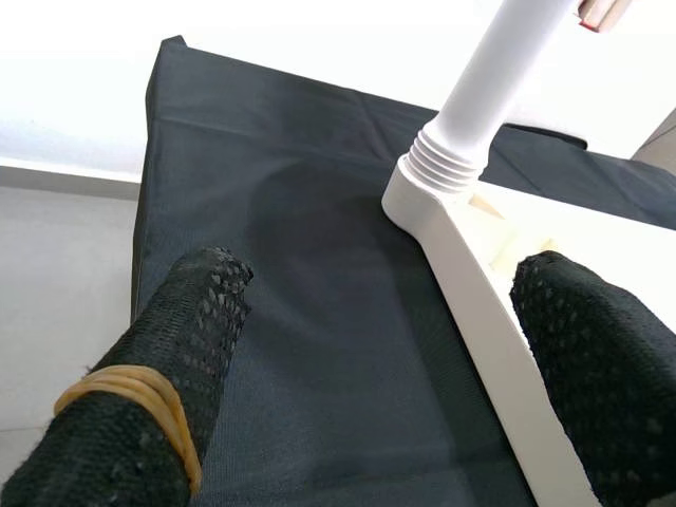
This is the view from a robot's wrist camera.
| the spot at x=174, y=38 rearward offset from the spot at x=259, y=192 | 0.151 metres |
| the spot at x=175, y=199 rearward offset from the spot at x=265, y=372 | 0.064 metres |
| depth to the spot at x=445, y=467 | 0.170 metres |
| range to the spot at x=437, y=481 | 0.165 metres |
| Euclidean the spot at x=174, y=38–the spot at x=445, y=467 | 0.437 metres |
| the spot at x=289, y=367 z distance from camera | 0.179 metres |
